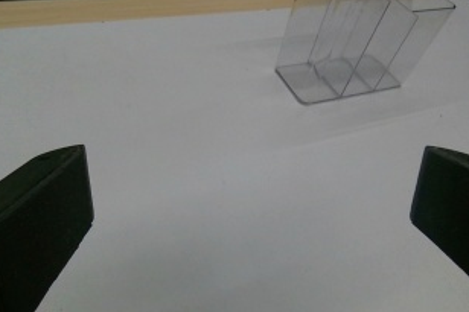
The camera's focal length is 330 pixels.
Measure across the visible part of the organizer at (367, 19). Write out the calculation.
Physical size ≈ 13.3 cm
Edge pixels: (283, 37), (433, 37)
Size in pixels = 433 - 283 = 150 px
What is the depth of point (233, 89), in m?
0.305
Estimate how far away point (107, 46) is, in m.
0.321
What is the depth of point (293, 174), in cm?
25.0
